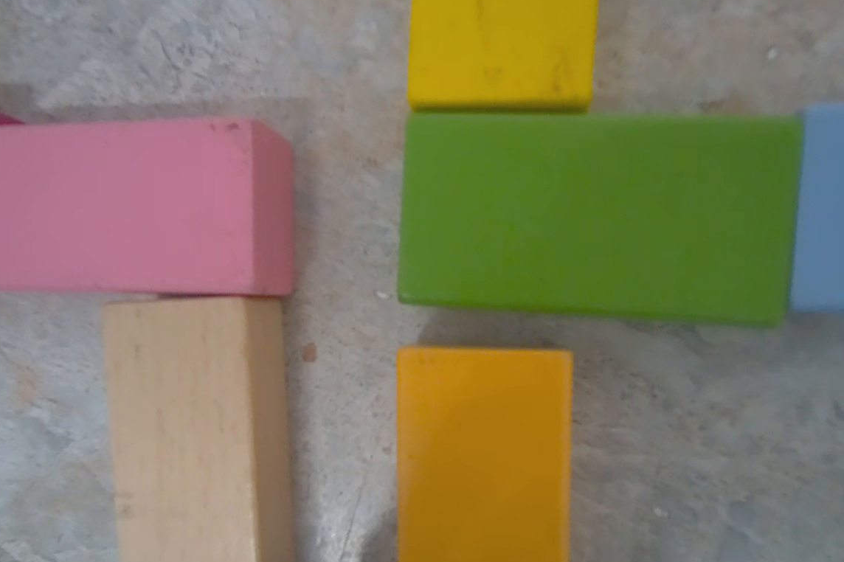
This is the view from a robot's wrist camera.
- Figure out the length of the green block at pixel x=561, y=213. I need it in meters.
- About 0.061 meters.
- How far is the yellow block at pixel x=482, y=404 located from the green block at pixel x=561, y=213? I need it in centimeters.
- About 3.2 centimeters.
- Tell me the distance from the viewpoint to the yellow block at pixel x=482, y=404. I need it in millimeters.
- About 83 millimeters.
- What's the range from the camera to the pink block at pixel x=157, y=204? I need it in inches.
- About 3.5 inches.
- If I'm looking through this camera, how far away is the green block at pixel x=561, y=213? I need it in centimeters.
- About 8.0 centimeters.
